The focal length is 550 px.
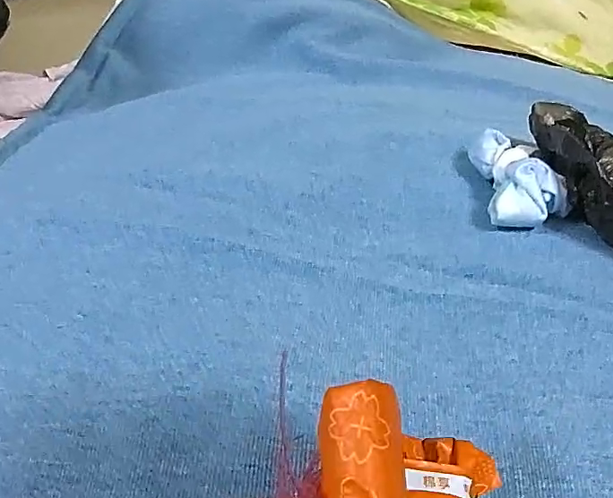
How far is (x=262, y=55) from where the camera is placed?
507 millimetres

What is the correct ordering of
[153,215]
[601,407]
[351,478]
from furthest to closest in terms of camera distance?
[153,215], [601,407], [351,478]

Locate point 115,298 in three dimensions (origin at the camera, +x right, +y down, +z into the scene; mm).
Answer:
(-80, 17, 220)

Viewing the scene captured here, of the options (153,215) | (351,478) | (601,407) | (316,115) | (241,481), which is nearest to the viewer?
(351,478)

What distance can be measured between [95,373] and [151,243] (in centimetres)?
8.2

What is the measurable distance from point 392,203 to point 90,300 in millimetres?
154

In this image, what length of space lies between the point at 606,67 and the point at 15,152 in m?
0.761

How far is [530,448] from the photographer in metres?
0.159

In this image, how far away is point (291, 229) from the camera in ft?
0.855

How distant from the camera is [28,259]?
0.814 ft

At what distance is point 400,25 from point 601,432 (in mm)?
526

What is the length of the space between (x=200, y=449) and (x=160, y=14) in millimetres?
486

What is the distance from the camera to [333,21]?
20.96 inches

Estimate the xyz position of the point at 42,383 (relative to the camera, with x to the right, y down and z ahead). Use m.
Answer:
(-0.098, 0.043, 0.182)

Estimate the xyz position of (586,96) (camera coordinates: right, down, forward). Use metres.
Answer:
(0.272, -0.173, 0.498)

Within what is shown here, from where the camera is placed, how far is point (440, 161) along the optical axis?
0.328 metres

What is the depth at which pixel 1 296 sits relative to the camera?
22.6cm

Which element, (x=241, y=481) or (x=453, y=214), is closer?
(x=241, y=481)

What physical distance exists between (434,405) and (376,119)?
254mm

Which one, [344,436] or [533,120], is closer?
[344,436]

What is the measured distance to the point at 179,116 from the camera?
0.392 m

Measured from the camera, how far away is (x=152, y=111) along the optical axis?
40.8 centimetres

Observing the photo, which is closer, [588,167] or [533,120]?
[588,167]
